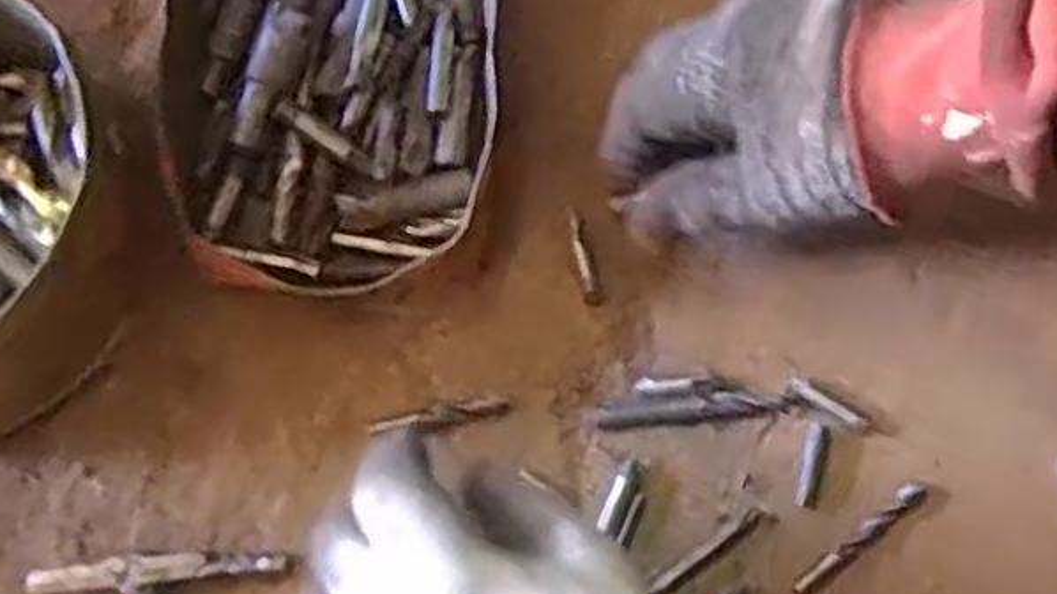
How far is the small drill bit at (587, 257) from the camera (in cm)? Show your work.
Opposite edges: (569, 209), (596, 306)
True size: about 4.6 cm
Apparent size = sqrt((596 - 569)^2 + (306 - 209)^2) = 101 px
Focal length: about 1120 px
Distance = focal length * true size / apparent size = 1120 * 4.6 / 101 = 51.0 cm
